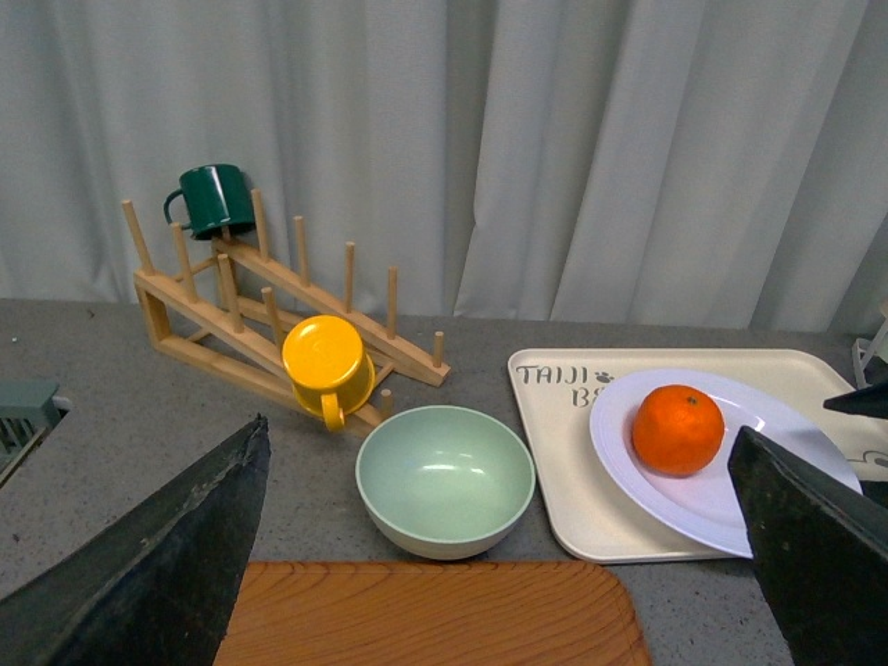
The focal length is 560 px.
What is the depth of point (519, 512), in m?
0.39
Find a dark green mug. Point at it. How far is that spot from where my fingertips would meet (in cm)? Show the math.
Where the fingertips would meet: at (499, 442), depth ≈ 10.2 cm
Dark green mug: at (215, 199), depth ≈ 60.7 cm
Ahead = object depth − fingertip depth = 60.7 − 10.2 = 50.5 cm
Right of the fingertips ≈ -26.1 cm
Down from the fingertips ≈ -17.5 cm
Distance = √(ahead² + right² + down²) = √(50.5² + (-26.1)² + (-17.5)²) = 59.5 cm
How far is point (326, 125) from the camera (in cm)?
59.2
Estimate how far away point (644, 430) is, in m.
0.49
